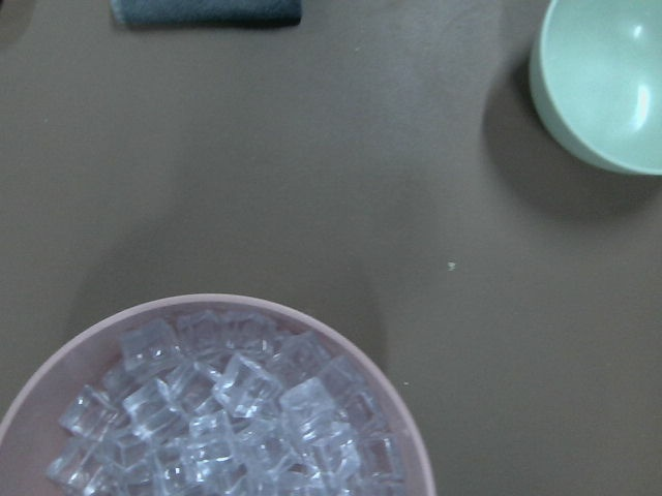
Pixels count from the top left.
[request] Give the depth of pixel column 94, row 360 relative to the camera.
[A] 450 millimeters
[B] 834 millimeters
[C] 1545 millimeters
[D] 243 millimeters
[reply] D
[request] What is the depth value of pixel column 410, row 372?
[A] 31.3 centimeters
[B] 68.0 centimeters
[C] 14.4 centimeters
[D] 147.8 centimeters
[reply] A
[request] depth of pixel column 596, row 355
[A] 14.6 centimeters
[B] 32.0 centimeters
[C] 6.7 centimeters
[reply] B
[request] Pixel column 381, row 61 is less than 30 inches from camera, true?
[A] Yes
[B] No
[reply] A
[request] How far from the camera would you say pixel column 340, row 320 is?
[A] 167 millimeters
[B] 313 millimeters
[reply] B
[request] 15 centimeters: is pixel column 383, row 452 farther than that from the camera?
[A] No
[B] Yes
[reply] B
